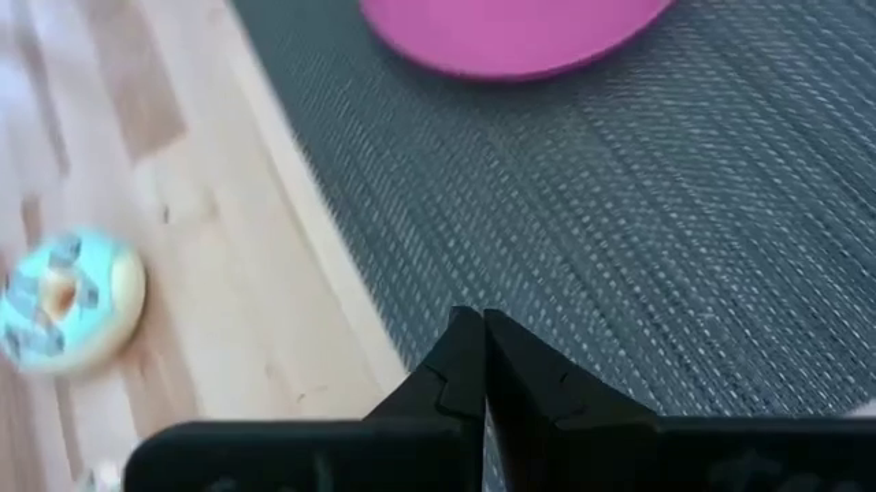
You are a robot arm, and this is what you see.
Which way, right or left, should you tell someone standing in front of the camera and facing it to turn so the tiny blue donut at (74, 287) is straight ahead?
right

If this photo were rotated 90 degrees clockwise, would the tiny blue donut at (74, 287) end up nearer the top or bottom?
top

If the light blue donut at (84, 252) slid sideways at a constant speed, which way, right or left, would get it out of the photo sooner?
left

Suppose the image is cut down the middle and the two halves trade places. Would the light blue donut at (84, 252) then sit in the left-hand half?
no

